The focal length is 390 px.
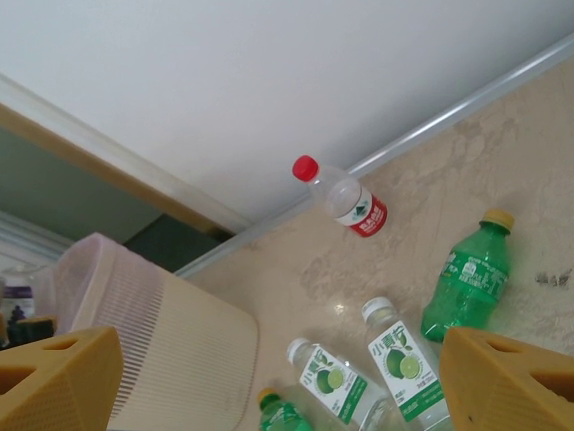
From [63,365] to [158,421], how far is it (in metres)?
0.55

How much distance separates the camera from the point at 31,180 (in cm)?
247.6

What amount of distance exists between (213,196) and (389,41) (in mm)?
486

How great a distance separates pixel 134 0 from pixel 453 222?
530 mm

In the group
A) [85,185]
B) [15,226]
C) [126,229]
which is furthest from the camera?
[126,229]

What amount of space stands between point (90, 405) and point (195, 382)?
1.717ft

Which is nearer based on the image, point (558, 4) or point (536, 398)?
point (536, 398)

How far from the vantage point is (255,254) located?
0.79 metres

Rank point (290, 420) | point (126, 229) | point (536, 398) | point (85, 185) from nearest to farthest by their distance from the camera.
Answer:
point (536, 398)
point (290, 420)
point (85, 185)
point (126, 229)

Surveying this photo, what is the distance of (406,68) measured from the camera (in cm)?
62.1

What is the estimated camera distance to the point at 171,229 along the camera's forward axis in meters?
3.18

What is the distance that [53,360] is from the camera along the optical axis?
73 millimetres

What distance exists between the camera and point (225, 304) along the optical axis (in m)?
0.66

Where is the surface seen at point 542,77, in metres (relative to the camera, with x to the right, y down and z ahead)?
(0.334, -0.181, 0.513)

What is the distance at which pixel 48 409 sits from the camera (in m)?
0.07

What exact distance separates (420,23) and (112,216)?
109.92 inches

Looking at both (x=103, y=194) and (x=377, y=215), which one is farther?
(x=103, y=194)

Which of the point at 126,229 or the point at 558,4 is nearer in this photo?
the point at 558,4

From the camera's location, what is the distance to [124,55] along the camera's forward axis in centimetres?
60.3

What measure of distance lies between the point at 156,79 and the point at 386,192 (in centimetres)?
41.7

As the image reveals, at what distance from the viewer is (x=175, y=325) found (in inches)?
21.76

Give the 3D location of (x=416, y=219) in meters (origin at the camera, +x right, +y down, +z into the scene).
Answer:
(0.181, 0.005, 0.555)

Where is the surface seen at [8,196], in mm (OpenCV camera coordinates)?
(-1897, -129, 2612)
